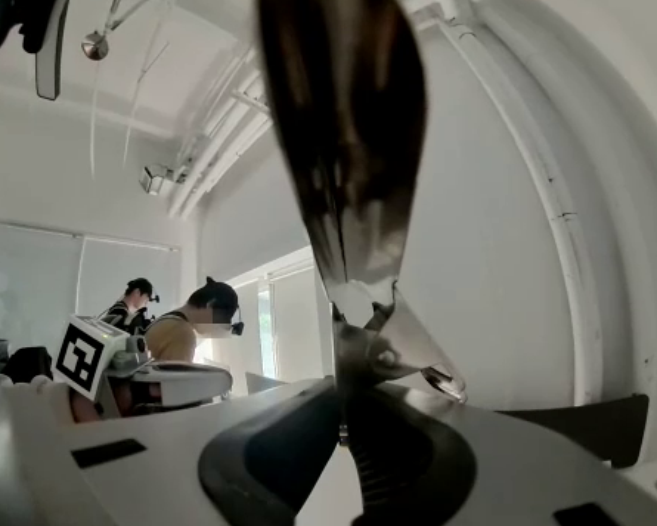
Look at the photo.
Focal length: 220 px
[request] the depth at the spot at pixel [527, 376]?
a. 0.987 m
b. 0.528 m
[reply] b
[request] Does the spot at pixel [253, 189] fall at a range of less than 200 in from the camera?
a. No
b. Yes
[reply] b
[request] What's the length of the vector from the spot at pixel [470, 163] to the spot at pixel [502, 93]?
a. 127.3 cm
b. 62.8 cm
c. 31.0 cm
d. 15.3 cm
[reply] c
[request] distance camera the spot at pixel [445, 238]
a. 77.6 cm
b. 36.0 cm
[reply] a
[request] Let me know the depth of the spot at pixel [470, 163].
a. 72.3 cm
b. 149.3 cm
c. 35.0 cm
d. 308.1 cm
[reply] a
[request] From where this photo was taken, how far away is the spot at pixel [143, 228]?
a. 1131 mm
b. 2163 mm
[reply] b
